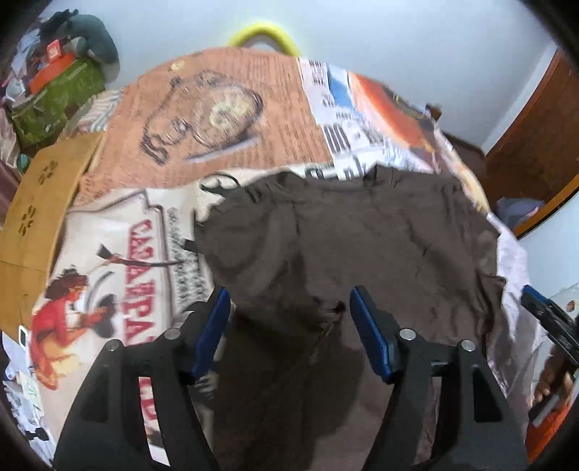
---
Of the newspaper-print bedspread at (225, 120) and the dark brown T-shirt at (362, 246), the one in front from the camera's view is the dark brown T-shirt.
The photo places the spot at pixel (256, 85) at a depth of 355 millimetres.
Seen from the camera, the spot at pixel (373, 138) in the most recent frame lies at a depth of 290 millimetres.
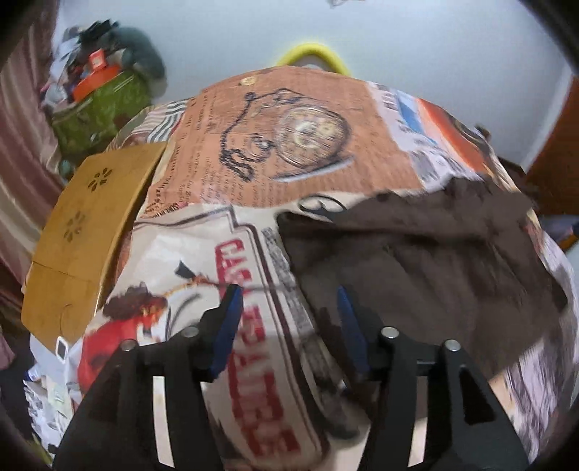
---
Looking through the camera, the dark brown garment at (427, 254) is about 176 millimetres away.
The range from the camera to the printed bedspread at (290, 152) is 346 millimetres.
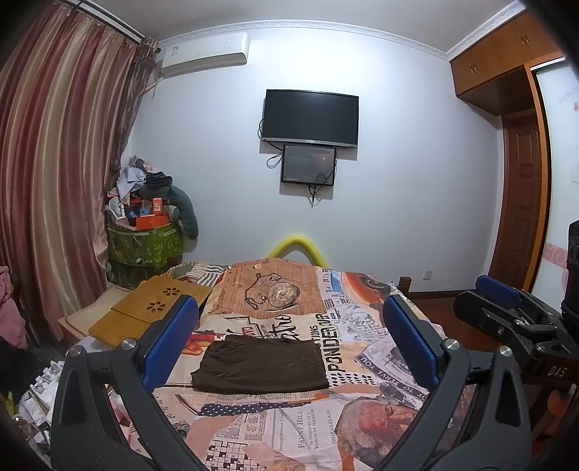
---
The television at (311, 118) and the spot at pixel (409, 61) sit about 1221 millimetres from each other.
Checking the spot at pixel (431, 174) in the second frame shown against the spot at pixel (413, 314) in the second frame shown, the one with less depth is the spot at pixel (413, 314) in the second frame shown.
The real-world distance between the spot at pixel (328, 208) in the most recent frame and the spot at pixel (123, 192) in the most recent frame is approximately 1719 millimetres.
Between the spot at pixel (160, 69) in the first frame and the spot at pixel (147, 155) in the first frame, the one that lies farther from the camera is the spot at pixel (160, 69) in the first frame.
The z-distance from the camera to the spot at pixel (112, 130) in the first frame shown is 293 millimetres.
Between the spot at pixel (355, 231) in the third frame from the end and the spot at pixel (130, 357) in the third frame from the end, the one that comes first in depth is the spot at pixel (130, 357) in the third frame from the end.
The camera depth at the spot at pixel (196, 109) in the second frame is 387 millimetres.
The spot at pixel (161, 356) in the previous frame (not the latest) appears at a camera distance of 65 millimetres.
